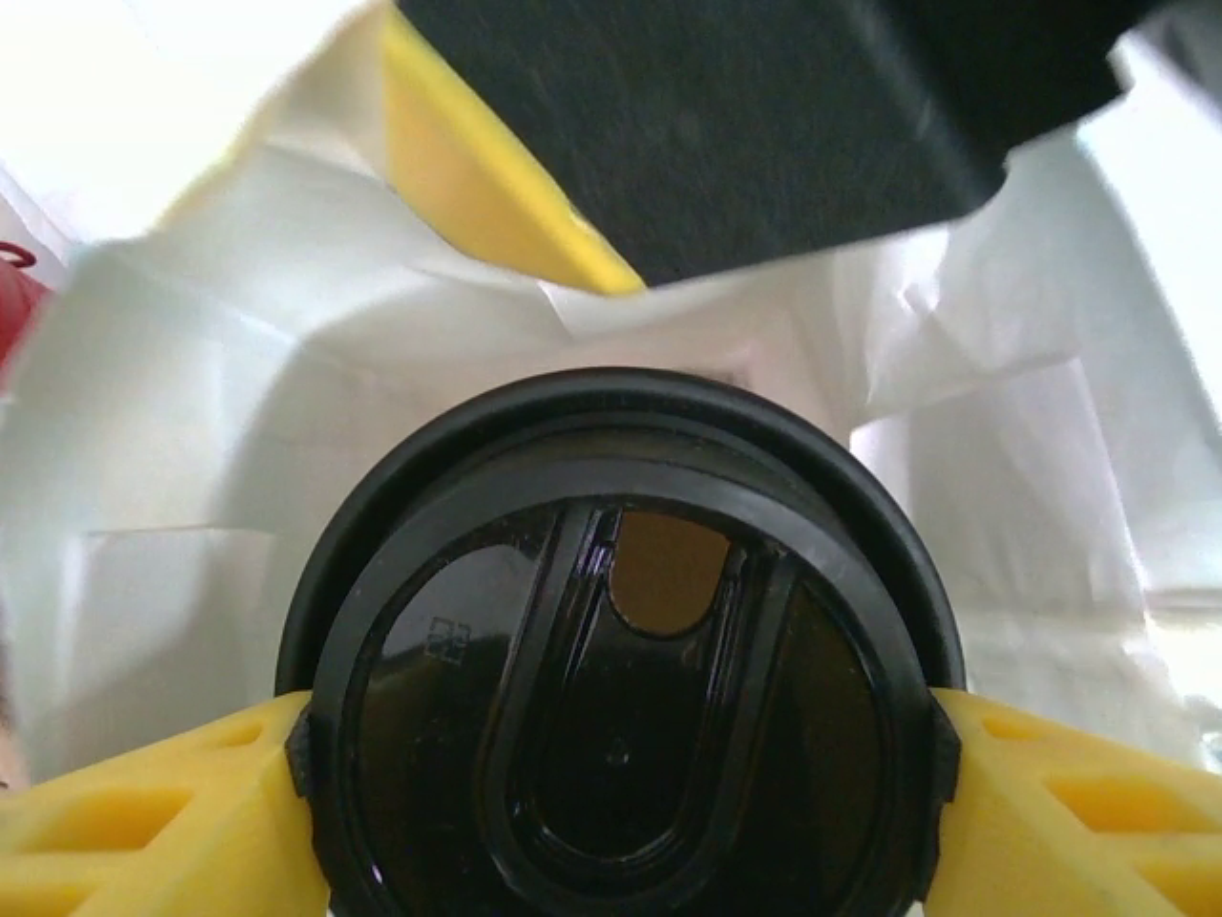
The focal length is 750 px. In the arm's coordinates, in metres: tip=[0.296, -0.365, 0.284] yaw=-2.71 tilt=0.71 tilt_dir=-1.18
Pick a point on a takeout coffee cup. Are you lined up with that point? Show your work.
Takeout coffee cup: at (621, 631)
Going straight down, the gripper lands at: (624, 737)
Gap right in the picture ≈ -0.001 m
Gap up in the picture ≈ 0.013 m
Picture right, in the arm's axes = (cos(yaw), sin(yaw)) = (cos(-2.71), sin(-2.71)) = (-0.908, -0.418)
Picture up, in the arm's axes = (-sin(yaw), cos(yaw)) = (0.418, -0.908)
Move = gap right * picture right + gap up * picture up = -0.001 * (-0.908, -0.418) + 0.013 * (0.418, -0.908) = (0.006, -0.011) m
Target = tip + move = (0.296, -0.365) + (0.006, -0.011) = (0.302, -0.376) m
Distance to move = sqrt(0.006^2 + (-0.011)^2) = 0.013 m
Lined up (within 0.02 m)? 0.013 < 0.02, so yes
